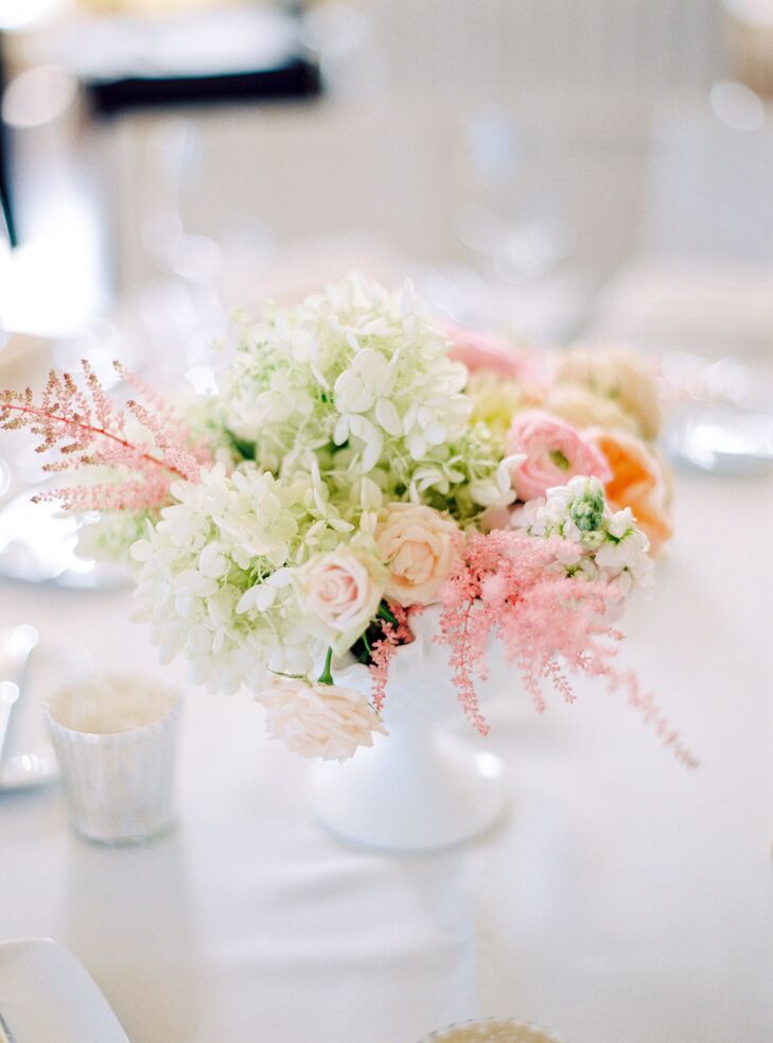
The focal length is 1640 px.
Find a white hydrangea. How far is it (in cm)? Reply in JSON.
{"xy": [361, 401], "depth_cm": 72.4}
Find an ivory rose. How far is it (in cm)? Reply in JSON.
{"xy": [318, 717], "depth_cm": 71.2}
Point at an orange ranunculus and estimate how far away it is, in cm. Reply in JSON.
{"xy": [636, 483], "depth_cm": 80.2}
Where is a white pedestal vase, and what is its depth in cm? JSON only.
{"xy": [411, 761], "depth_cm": 82.7}
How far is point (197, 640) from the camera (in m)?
0.719
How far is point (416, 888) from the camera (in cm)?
79.7
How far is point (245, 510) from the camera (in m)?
0.710
